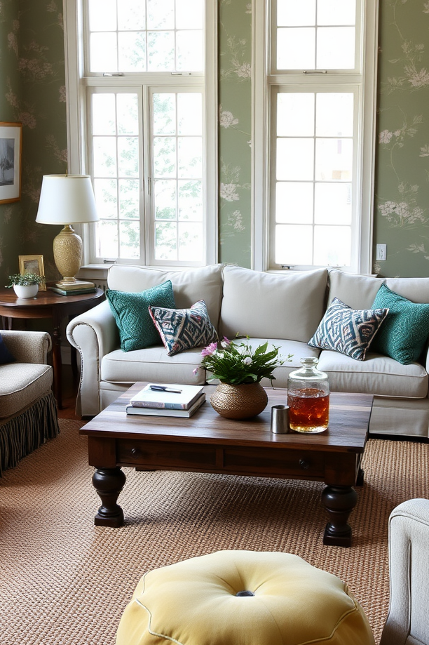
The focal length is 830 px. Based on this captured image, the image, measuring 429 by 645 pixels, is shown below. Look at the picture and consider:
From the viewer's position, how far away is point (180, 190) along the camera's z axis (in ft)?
18.9

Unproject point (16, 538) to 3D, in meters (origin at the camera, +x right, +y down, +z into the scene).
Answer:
(-0.82, 0.89, 3.50)

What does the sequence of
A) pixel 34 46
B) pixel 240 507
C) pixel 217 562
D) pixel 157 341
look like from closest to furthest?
pixel 217 562 → pixel 240 507 → pixel 157 341 → pixel 34 46

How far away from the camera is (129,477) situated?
4.17 metres

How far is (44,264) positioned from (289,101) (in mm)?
2072

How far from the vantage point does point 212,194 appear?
222 inches

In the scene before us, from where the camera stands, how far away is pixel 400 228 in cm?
544

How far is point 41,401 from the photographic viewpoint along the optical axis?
4.54 m

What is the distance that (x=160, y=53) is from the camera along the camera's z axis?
222 inches

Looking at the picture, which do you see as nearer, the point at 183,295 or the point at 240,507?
the point at 240,507

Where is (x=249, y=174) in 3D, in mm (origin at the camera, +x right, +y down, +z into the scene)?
(240, -1002, 5572)

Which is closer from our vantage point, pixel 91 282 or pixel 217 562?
pixel 217 562

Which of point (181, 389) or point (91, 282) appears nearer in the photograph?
point (181, 389)

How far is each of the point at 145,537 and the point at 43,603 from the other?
60 cm

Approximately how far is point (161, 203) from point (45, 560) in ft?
10.1

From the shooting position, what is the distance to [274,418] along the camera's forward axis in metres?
3.47

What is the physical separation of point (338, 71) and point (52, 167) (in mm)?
2091

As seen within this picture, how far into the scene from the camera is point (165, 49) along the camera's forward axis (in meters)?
5.62

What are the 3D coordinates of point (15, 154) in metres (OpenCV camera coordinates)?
(-1.37, -1.16, 5.69)

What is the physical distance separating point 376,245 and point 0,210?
2.54 m

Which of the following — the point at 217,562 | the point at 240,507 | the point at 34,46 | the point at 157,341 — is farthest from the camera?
the point at 34,46

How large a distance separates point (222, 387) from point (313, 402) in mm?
426

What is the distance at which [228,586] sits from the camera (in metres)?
2.34
